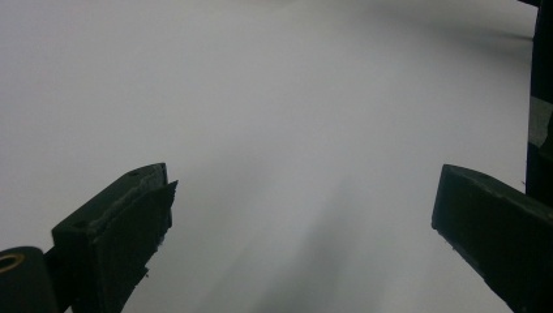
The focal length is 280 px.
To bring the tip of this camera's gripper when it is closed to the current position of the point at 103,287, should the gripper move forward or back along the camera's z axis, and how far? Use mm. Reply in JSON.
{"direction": "back", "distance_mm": 52}

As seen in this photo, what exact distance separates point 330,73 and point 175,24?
0.502 feet

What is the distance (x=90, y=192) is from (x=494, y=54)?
0.418m

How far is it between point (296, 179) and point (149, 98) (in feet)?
0.392

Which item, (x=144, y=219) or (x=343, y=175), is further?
(x=343, y=175)

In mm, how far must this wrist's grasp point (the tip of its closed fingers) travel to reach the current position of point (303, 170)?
69

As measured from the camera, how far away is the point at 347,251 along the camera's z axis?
15.3cm

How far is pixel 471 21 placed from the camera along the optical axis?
0.374 metres

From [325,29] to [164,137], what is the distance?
8.37 inches

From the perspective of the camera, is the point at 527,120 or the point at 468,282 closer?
the point at 468,282

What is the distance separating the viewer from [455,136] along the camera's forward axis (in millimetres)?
226

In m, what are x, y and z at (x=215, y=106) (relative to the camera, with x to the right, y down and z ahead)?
(-0.044, -0.037, 0.206)

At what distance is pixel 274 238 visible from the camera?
15.1 centimetres

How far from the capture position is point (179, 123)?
0.190 m

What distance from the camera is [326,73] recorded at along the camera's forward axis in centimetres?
25.2

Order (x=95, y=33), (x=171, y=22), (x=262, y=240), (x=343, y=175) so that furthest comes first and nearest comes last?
1. (x=171, y=22)
2. (x=95, y=33)
3. (x=343, y=175)
4. (x=262, y=240)

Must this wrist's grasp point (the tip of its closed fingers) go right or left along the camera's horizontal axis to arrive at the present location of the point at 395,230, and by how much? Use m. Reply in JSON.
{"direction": "right", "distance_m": 0.060}

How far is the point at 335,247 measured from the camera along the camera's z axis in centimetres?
15.3

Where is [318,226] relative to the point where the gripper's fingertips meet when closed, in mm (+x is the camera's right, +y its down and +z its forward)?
(14, 32, 46)

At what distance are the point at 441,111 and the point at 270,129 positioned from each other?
0.154 meters

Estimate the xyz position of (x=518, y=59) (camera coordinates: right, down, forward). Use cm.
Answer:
(28.1, -11.3, 32.7)

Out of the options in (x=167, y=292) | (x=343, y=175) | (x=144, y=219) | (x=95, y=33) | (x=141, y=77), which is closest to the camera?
(x=144, y=219)

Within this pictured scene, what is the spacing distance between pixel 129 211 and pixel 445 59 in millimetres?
340

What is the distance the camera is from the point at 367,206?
0.566 feet

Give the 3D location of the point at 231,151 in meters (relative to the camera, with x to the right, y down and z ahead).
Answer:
(-0.029, -0.003, 0.182)

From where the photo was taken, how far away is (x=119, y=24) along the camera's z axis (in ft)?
0.826

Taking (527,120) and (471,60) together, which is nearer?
(527,120)
